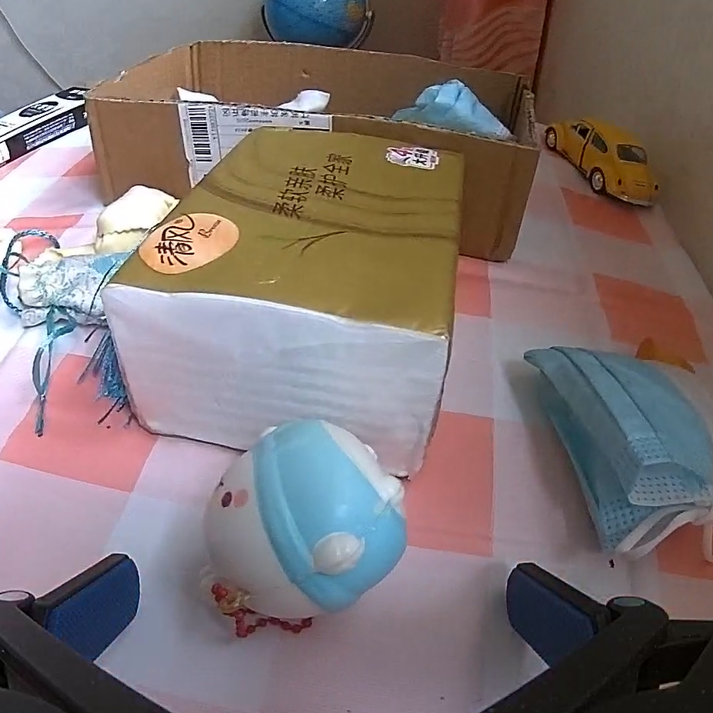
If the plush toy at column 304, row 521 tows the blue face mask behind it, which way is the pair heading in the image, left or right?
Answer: left
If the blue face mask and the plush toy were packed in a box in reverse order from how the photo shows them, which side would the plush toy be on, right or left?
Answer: right
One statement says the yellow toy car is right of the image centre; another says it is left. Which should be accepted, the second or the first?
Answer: the first
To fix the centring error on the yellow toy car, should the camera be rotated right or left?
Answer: right
